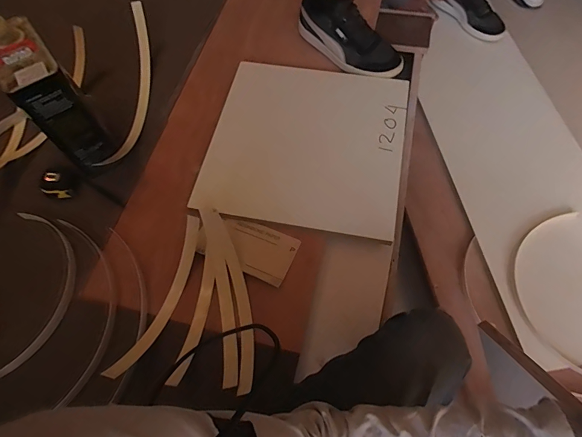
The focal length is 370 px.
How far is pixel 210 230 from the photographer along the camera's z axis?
67.7 cm

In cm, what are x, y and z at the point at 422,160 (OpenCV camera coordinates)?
(35.3, -15.6, 98.8)

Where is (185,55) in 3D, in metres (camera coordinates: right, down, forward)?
(-0.261, -0.404, 0.933)

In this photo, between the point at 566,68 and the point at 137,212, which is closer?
the point at 137,212

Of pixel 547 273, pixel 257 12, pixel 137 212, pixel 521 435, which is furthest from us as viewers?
pixel 257 12

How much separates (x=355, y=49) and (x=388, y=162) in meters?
0.307

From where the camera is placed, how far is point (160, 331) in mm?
641

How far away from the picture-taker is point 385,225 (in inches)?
27.13

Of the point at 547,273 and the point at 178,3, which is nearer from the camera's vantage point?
the point at 547,273

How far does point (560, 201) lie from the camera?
2.879 feet

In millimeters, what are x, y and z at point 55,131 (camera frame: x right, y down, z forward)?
(-408, -150, 659)

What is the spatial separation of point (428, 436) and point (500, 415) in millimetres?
70

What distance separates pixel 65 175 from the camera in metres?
0.762

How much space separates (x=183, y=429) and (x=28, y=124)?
880mm

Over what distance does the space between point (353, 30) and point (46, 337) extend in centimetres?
86.6

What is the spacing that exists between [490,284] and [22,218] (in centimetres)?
100.9

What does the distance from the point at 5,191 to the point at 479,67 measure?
46.60 inches

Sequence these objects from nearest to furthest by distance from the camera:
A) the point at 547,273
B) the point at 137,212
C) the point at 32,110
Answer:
the point at 32,110
the point at 137,212
the point at 547,273

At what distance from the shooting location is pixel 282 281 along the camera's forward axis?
0.676 metres

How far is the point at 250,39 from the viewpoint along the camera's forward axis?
36.63 inches

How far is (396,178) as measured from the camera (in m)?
0.706

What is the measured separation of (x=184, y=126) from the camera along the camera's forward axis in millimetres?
838

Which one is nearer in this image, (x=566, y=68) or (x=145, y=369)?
(x=145, y=369)
